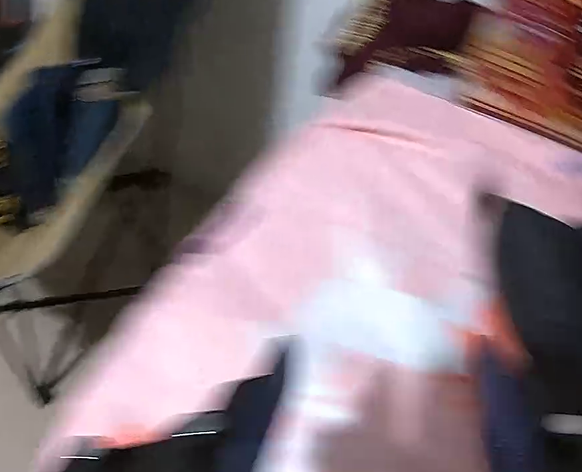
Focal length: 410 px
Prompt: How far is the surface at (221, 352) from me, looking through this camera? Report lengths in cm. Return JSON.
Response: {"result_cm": 23.6}

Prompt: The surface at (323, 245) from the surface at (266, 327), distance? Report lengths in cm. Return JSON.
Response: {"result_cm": 8.3}

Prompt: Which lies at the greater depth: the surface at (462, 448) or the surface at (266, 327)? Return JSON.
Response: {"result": "surface at (266, 327)"}

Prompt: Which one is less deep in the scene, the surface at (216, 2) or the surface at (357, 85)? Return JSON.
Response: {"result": "surface at (357, 85)"}

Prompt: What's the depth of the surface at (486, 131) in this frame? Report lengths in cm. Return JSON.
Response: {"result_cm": 46.4}

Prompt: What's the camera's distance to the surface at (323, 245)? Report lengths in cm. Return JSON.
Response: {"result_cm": 30.4}

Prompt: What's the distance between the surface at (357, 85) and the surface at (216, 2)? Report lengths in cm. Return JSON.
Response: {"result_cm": 45.3}

